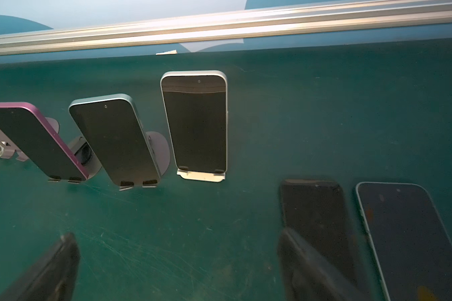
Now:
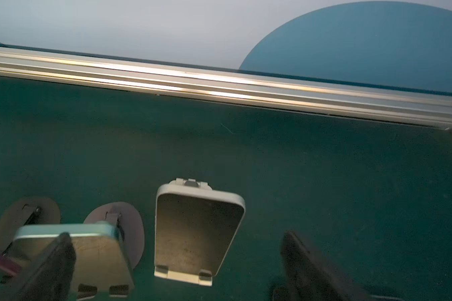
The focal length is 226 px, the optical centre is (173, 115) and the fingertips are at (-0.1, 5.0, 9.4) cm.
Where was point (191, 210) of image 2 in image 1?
[191, 103]
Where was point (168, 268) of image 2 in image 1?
[188, 169]
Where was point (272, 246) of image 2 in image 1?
[282, 152]
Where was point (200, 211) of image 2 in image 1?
[198, 101]
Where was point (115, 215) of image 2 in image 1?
[146, 137]
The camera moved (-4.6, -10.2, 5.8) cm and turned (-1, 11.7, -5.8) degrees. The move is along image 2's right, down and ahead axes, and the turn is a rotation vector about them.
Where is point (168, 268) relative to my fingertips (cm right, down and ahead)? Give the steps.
Match in image 1: (188, 169)
Lens distortion: small
With the camera's turn undone = (188, 169) rotated by (1, -11.7, 5.8) degrees = (136, 164)
Disparity in y = 164 - 268 = -104 px
Pixels from centre = 164 - 115 = 49 px
Depth = (focal length * move down - pixels from centre * move ahead) / disparity = (226 * (-10.2) - 49 * 5.8) / (-104) = (-2305.2 - 284.2) / (-104) = -2589.4 / (-104) = 24.9 cm
Right of the camera ≈ -0.6 cm
Down from the camera ≈ 15.9 cm
From the fingertips = (right, down, depth) - fingertips = (-0.6, 15.9, 24.9) - (-0.1, 5.0, 9.4) = (-0.5, 10.9, 15.5) cm
Between the fingers? no
